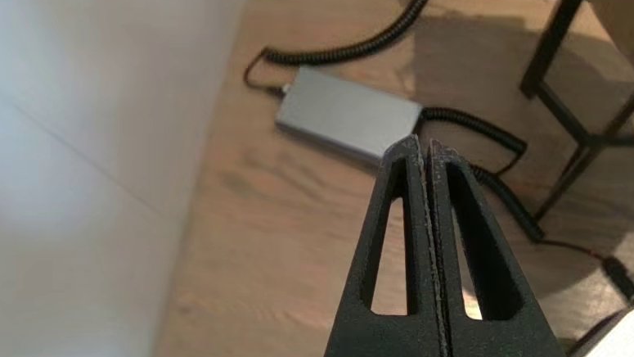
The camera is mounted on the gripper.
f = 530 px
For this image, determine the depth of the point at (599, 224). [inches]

30.4in.

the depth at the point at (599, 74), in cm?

85.5cm.

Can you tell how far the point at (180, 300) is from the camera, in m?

0.837m.

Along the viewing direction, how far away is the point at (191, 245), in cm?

85.7cm.

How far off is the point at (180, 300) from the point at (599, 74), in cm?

77.6cm.

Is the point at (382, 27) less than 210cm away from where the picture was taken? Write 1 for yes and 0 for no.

1

